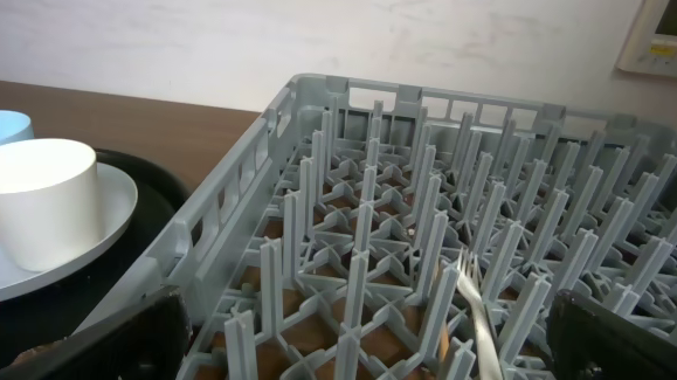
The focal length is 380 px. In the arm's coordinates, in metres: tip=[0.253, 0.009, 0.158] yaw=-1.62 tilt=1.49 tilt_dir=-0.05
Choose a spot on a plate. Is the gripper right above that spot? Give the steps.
Plate: pixel (18, 281)
Spot straight below the gripper: below the image
Error right in the image: about -0.246 m
Error up in the image: about 0.135 m
Image right, in the arm's axes = (cos(yaw), sin(yaw)) = (cos(-1.62), sin(-1.62)) = (-0.049, -0.999)
Image up, in the arm's axes = (-sin(yaw), cos(yaw)) = (0.999, -0.049)
Move = error right * image right + error up * image up = -0.246 * (-0.049, -0.999) + 0.135 * (0.999, -0.049) = (0.147, 0.239) m
Target = tip + move = (0.253, 0.009) + (0.147, 0.239) = (0.400, 0.248) m
Distance to move = sqrt(0.147^2 + 0.239^2) = 0.281 m
Lined up (within 0.02 m)? 0.281 >= 0.02, so no
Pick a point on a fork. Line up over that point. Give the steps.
Fork: pixel (468, 282)
Spot straight below the gripper: below the image
Error right in the image: about 0.094 m
Error up in the image: about 0.157 m
Image right, in the arm's axes = (cos(yaw), sin(yaw)) = (cos(-1.62), sin(-1.62)) = (-0.049, -0.999)
Image up, in the arm's axes = (-sin(yaw), cos(yaw)) = (0.999, -0.049)
Move = error right * image right + error up * image up = 0.094 * (-0.049, -0.999) + 0.157 * (0.999, -0.049) = (0.152, -0.102) m
Target = tip + move = (0.253, 0.009) + (0.152, -0.102) = (0.405, -0.093) m
Distance to move = sqrt(0.152^2 + (-0.102)^2) = 0.183 m
Lined up already (within 0.02 m)? 0.183 >= 0.02, so no
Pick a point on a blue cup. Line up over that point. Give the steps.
Blue cup: pixel (18, 126)
Spot straight below the gripper: below the image
Error right in the image: about -0.284 m
Error up in the image: about 0.217 m
Image right, in the arm's axes = (cos(yaw), sin(yaw)) = (cos(-1.62), sin(-1.62)) = (-0.049, -0.999)
Image up, in the arm's axes = (-sin(yaw), cos(yaw)) = (0.999, -0.049)
Move = error right * image right + error up * image up = -0.284 * (-0.049, -0.999) + 0.217 * (0.999, -0.049) = (0.231, 0.273) m
Target = tip + move = (0.253, 0.009) + (0.231, 0.273) = (0.484, 0.282) m
Distance to move = sqrt(0.231^2 + 0.273^2) = 0.358 m
Lined up already (within 0.02 m)? 0.358 >= 0.02, so no
